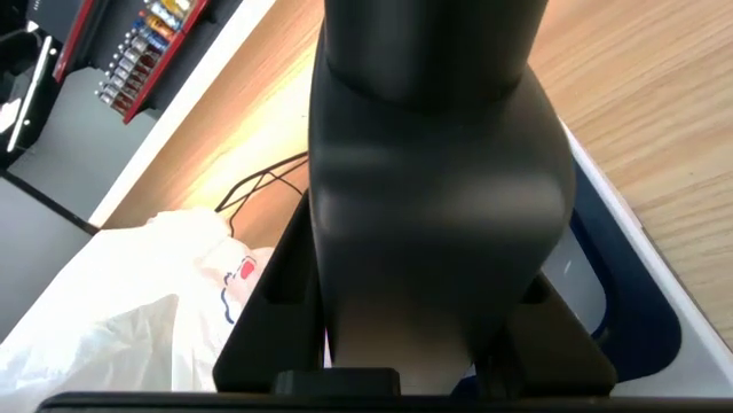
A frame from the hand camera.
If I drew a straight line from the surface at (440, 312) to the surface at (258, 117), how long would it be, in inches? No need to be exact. 19
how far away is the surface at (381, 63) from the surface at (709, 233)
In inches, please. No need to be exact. 7
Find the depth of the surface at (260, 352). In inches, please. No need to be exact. 3
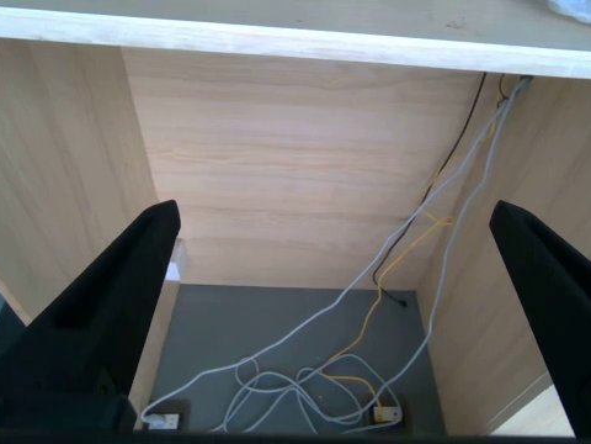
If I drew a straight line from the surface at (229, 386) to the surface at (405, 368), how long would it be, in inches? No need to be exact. 19
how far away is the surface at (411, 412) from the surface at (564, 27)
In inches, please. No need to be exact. 39
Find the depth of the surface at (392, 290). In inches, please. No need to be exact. 50
